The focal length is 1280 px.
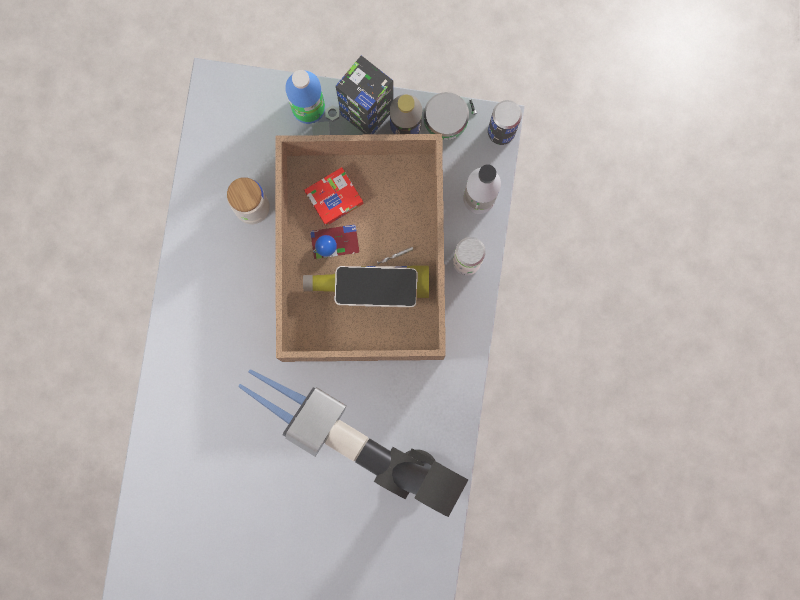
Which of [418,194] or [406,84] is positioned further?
[406,84]

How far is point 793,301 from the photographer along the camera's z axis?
3.299 meters

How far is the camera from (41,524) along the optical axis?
323.6cm

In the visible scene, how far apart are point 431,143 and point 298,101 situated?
0.829 feet

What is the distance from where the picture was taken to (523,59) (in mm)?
3367

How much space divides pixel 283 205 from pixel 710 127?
1469 mm

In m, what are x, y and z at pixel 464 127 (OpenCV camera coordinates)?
(0.121, -0.323, 2.400)

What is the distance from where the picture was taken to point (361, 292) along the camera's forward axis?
2324mm

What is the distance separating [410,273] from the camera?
7.647ft

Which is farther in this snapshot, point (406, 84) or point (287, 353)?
point (406, 84)

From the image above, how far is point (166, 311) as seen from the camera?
2.394 meters

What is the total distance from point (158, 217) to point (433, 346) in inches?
47.26

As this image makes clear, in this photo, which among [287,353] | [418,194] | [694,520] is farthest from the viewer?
[694,520]

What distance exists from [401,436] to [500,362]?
3.122 ft

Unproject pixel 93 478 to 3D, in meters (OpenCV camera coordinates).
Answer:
(-0.776, 0.452, 3.249)

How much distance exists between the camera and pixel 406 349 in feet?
7.820

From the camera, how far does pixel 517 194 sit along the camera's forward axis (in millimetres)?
3328
